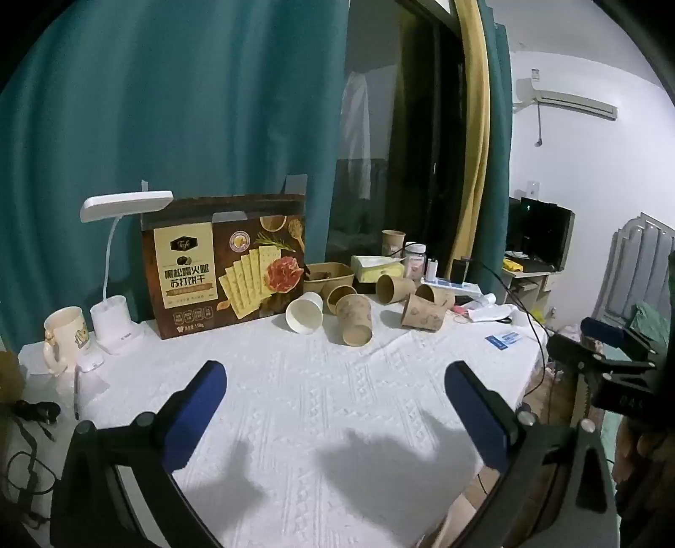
What depth would a depth sensor at the camera report for the cracker box? Round it. Answer: 47 centimetres
What is the depth value of the brown printed cup at pixel [355, 321]? Round it. Answer: 46 centimetres
The white-clothed table at pixel [317, 401] vs the spot at pixel [249, 290]: is the first one farther from the camera? Answer: No
What is the direct line distance between the white cup at pixel [305, 312] and the spot at pixel [535, 282]? Round it. Answer: 159 centimetres
